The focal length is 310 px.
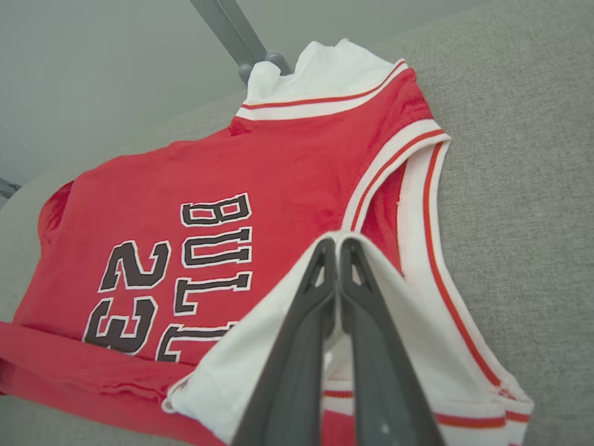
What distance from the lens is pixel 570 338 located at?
0.12 metres

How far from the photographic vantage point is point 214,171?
26.6cm

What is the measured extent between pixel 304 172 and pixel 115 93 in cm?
76.0

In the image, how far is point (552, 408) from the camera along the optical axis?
109 millimetres

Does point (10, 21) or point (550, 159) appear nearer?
point (550, 159)

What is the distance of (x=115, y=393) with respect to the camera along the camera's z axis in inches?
7.33

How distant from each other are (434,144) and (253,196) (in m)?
0.13

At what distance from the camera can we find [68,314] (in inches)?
10.50

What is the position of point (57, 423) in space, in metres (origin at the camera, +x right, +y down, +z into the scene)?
(-0.170, 0.143, 0.223)

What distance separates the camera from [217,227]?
0.23 metres

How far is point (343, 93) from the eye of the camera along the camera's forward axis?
0.788ft

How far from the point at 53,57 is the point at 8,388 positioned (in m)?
0.73

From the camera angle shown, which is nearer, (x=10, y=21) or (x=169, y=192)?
(x=169, y=192)

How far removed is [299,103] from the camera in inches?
10.02

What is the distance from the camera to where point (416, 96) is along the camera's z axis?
190 mm

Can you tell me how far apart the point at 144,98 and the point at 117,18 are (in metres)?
0.20

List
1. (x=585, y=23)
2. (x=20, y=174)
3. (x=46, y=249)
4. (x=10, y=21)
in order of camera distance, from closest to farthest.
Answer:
1. (x=585, y=23)
2. (x=46, y=249)
3. (x=10, y=21)
4. (x=20, y=174)

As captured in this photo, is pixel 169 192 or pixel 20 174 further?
pixel 20 174

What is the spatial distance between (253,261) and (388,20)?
1.851ft

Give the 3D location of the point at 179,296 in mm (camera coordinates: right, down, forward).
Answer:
(-79, 50, 216)

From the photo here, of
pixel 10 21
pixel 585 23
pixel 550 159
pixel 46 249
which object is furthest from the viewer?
pixel 10 21

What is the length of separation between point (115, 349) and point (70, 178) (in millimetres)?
295

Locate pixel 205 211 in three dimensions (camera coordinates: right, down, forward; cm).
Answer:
(-7.1, -0.9, 24.5)
